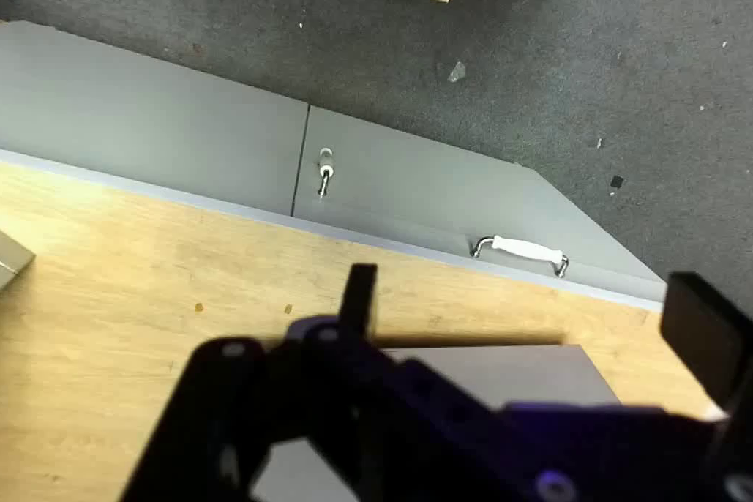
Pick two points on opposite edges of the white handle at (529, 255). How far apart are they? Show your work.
Actual size ≈ 14.0 cm
Edges: (474, 243), (569, 265)
Size in pixels = √((569 − 474)² + (265 − 243)²) = 98 px
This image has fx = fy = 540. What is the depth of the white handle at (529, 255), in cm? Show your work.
Depth = focal length × actual size ÷ size in pixels = 540 × 14.0 ÷ 98 = 77.1 cm
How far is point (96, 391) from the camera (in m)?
0.649
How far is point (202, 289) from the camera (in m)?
0.615
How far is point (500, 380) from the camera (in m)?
0.607
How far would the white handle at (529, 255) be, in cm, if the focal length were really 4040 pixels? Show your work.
Depth = focal length × actual size ÷ size in pixels = 4040 × 14.0 ÷ 98 = 577.1 cm
